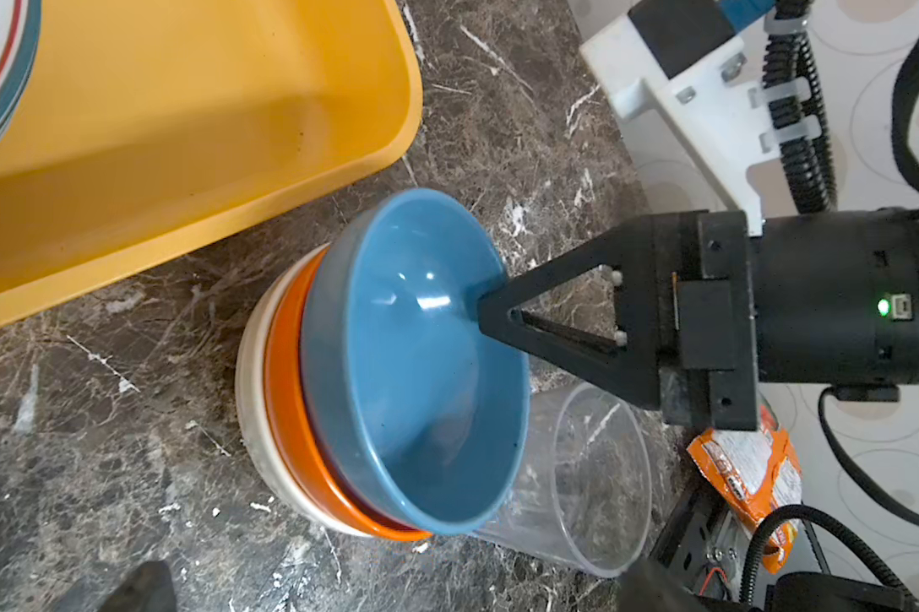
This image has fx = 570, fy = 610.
Suppose you stand behind the camera facing the same way. Which shoulder, right or left, is the orange bowl at x=283, y=374 closer to?
1) left
2) right
-> 1
If the image were rotated by four quarter turns, would the yellow-orange plastic bin at x=227, y=86 sit on the right or left?
1) right
2) left
-> 2
